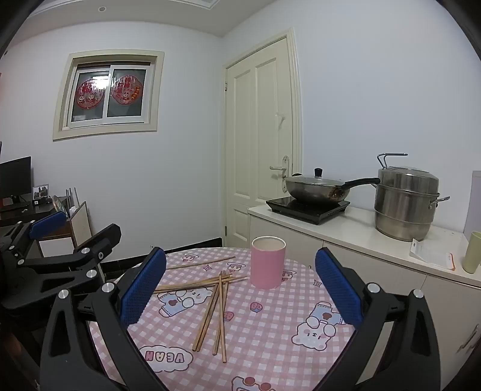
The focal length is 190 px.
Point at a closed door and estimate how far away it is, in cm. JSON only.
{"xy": [261, 135], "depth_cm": 142.0}
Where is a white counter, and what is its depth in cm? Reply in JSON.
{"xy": [355, 229], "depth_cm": 58.3}
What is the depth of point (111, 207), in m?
1.366
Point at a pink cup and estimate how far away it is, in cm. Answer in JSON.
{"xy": [268, 262], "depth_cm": 38.7}
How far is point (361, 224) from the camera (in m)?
0.623
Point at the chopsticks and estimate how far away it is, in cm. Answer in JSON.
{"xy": [221, 306], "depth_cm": 33.5}
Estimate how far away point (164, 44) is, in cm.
132.2
